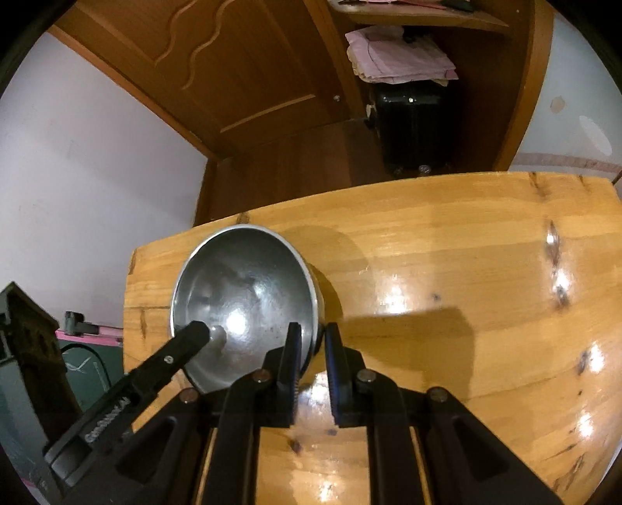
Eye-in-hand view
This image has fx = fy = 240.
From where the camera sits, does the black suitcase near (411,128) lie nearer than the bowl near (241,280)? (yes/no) no
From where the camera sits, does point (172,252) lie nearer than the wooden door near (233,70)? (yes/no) yes
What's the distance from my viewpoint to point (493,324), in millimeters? approximately 123 mm
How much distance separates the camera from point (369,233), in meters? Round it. approximately 0.17 m
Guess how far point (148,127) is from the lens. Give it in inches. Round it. approximately 31 in
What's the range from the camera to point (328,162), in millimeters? approximately 1003 mm
